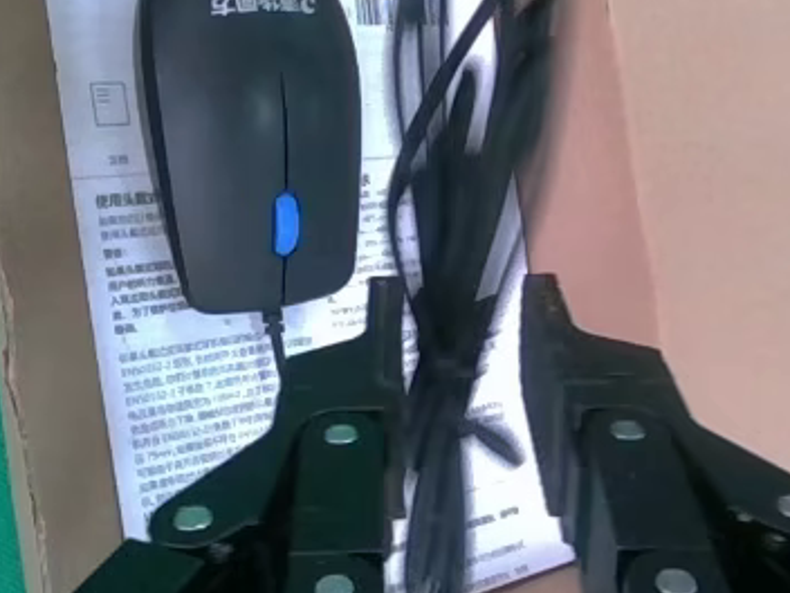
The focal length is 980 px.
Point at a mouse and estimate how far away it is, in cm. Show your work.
Position in the image: (245, 120)
Edges: (144, 124), (359, 109)
Span in the image = sqrt((359 - 144)^2 + (124 - 109)^2) = 216 px
Real span ≈ 5.5 cm
Depth = focal length * real span / span in the image = 980 * 5.5 / 216 = 25.0 cm
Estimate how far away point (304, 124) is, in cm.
24.8
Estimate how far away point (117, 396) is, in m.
0.251
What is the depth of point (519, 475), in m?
0.309
